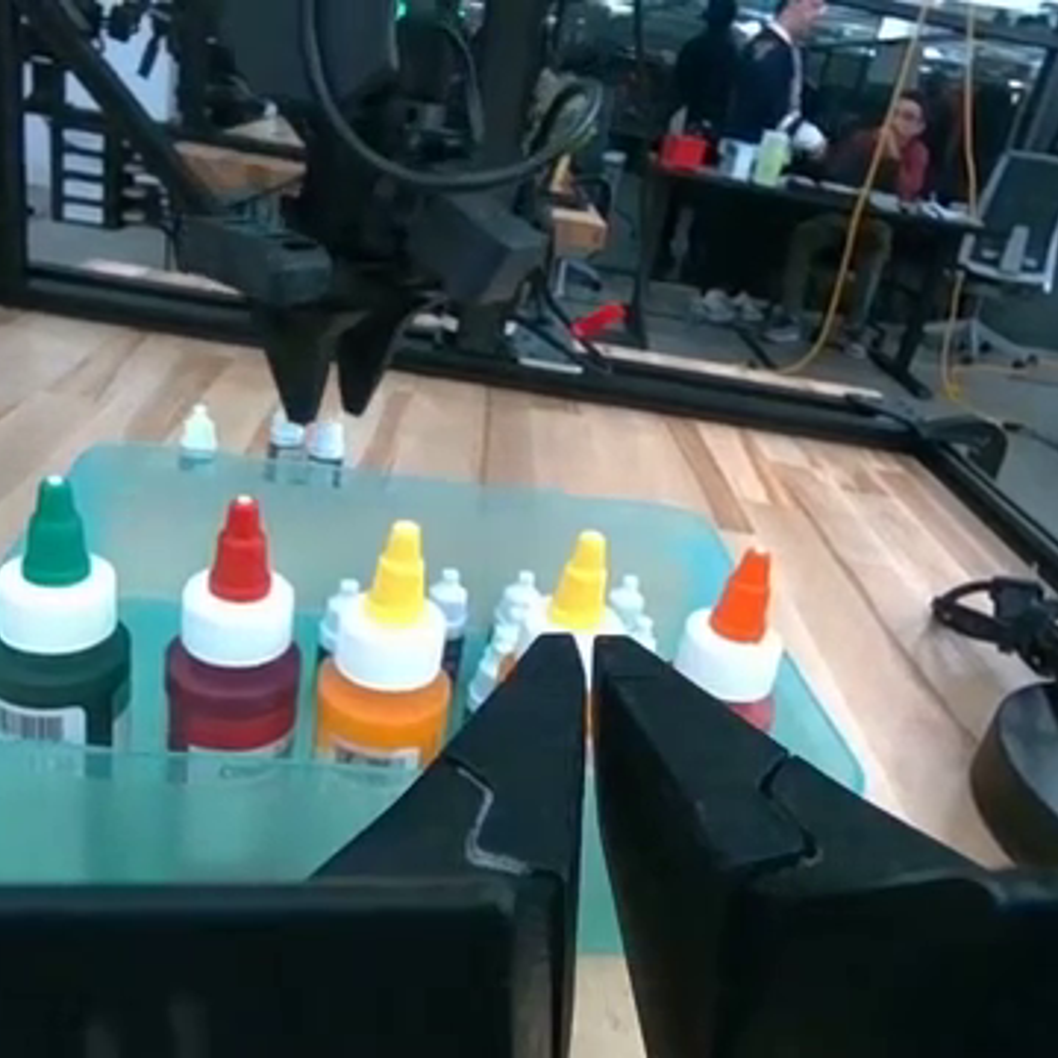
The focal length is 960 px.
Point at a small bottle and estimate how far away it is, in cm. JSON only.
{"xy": [57, 648], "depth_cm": 21.6}
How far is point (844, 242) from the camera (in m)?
3.48
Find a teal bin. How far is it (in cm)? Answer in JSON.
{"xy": [51, 812], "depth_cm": 21.9}
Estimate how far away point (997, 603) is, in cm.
46.6
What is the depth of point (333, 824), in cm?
22.5
